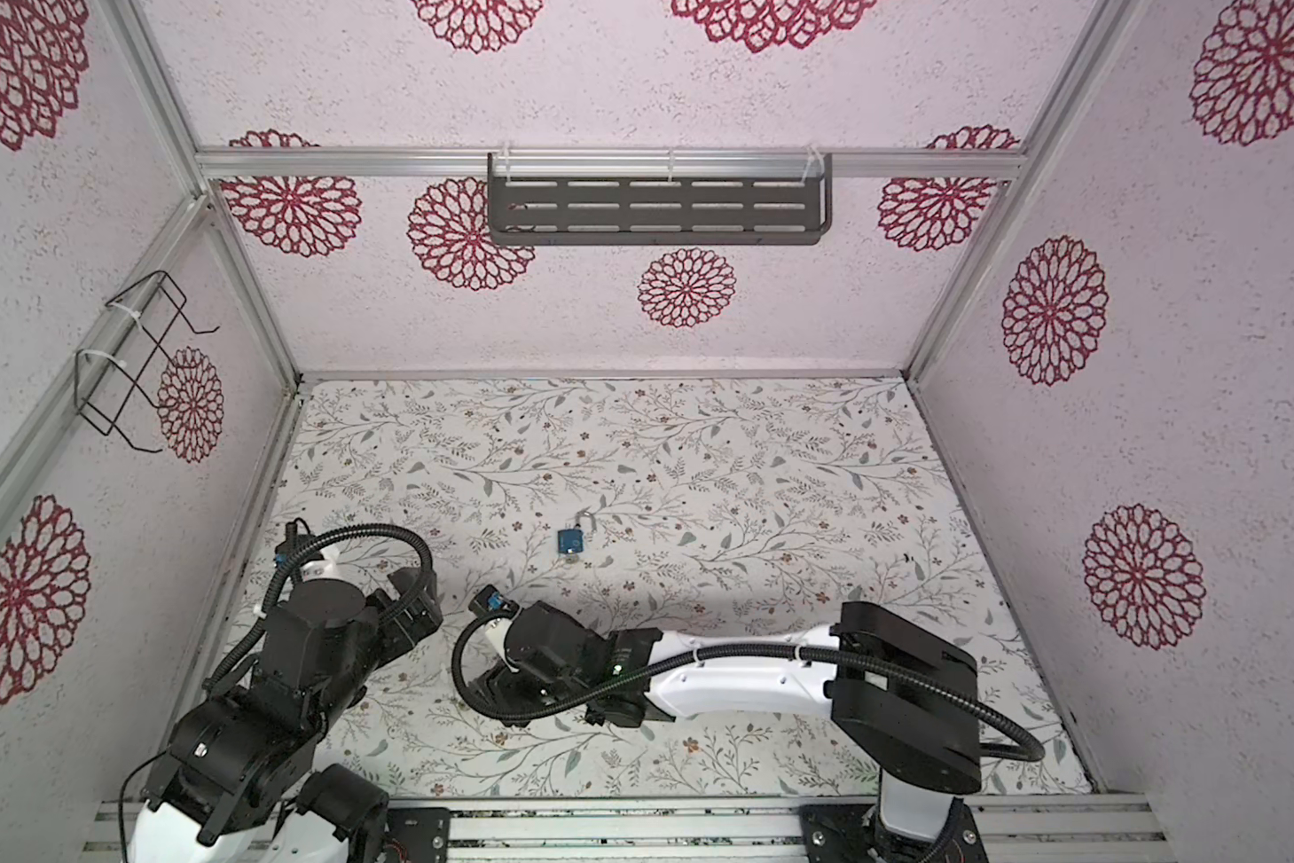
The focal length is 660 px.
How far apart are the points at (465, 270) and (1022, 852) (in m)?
1.084
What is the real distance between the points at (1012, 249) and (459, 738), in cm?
108.0
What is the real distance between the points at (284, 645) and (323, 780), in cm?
28.0
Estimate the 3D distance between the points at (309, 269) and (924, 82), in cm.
95.5
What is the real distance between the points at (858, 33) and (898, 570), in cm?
73.5
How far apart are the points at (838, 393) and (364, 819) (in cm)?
100.8
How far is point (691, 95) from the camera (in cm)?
89.4
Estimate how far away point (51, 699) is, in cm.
71.3
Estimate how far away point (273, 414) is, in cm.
124.2
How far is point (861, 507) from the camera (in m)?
1.058
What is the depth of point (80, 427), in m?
0.703
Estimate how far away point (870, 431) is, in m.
1.153
